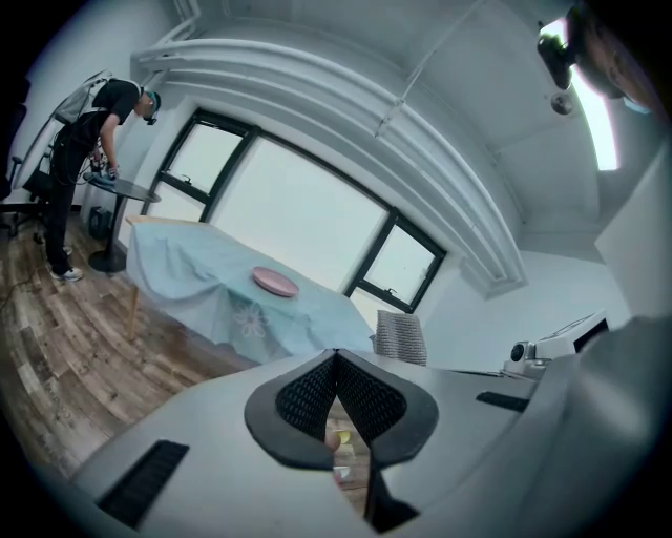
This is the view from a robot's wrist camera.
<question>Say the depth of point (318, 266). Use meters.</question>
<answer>1.60 m</answer>
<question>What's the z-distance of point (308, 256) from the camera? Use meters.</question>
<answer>1.56 m</answer>
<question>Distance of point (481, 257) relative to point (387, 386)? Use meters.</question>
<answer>2.32 m</answer>
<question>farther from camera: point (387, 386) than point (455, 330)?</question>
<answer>no</answer>
